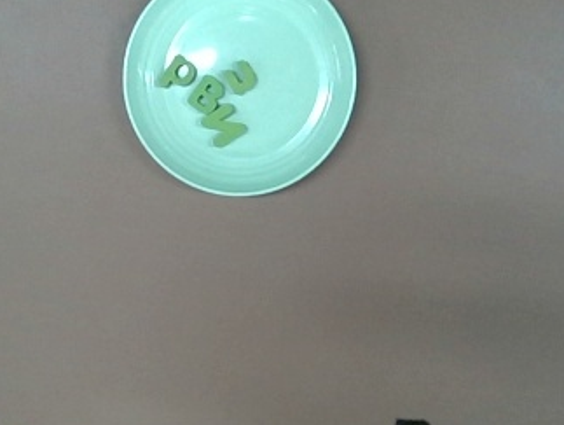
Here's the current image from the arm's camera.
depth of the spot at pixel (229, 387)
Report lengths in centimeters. 64.5 cm
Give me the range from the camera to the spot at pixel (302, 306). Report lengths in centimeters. 63.4 cm
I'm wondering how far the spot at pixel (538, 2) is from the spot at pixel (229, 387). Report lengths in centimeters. 44.4 cm
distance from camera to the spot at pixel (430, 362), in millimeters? 645 mm
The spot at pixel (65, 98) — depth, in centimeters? 59.8 cm
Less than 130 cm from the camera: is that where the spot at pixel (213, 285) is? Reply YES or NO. YES
